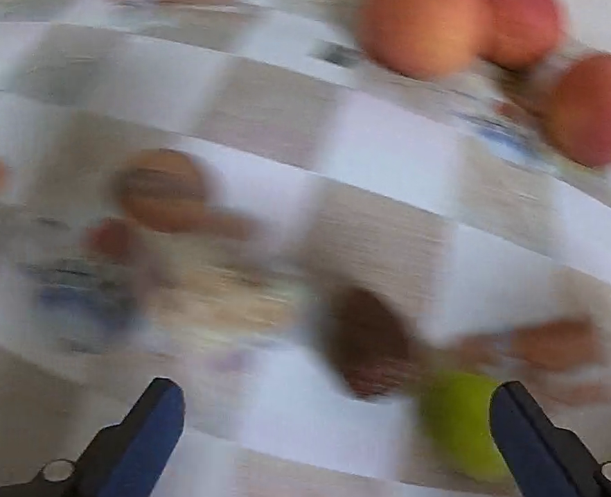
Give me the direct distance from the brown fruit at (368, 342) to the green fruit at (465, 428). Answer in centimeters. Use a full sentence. The brown fruit at (368, 342) and the green fruit at (465, 428) sit about 5.1 centimetres from each other.
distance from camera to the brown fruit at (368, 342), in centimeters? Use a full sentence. Looking through the camera, the brown fruit at (368, 342) is about 15.0 centimetres away.
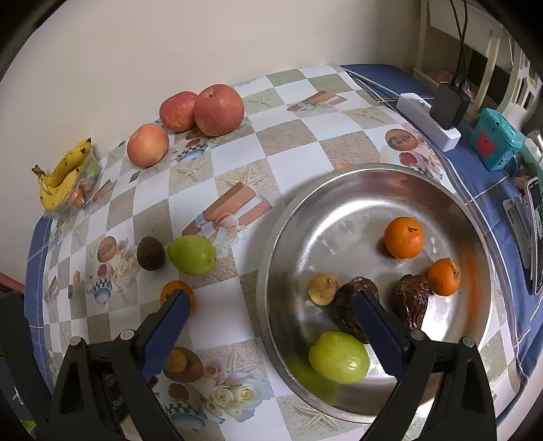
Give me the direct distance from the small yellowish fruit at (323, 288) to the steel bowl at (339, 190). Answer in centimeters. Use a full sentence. The small yellowish fruit at (323, 288) and the steel bowl at (339, 190) sit about 9.4 centimetres from each other.
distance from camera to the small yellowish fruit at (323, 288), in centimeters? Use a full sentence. Looking through the camera, the small yellowish fruit at (323, 288) is about 15.9 centimetres away.
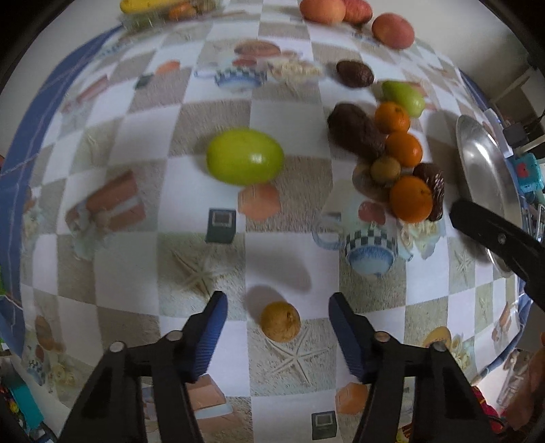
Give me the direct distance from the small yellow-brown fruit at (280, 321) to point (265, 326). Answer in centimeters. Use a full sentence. The small yellow-brown fruit at (280, 321) and point (265, 326) sit about 1.0 centimetres from each other.
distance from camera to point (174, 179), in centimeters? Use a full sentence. Looking through the camera, point (174, 179) is about 14.3 centimetres away.
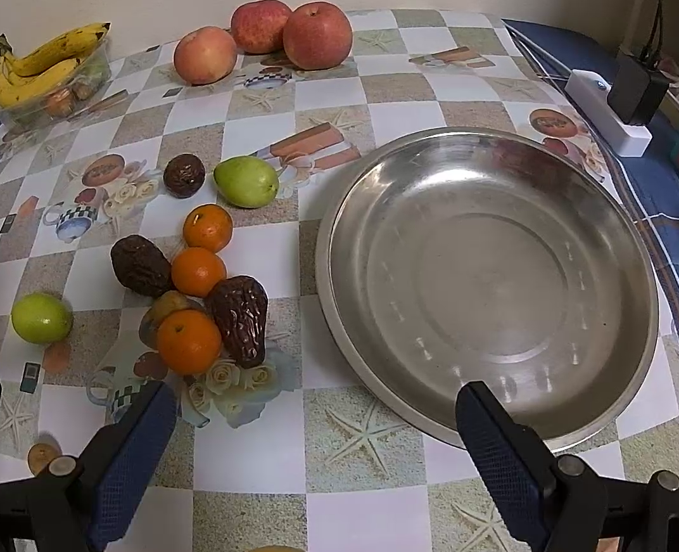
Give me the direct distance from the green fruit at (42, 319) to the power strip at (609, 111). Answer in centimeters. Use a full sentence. The green fruit at (42, 319) and the power strip at (609, 111) sit about 54.4 centimetres from each other.
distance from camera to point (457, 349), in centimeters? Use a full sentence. Looking through the camera, point (457, 349) is about 22.9 centimetres away.
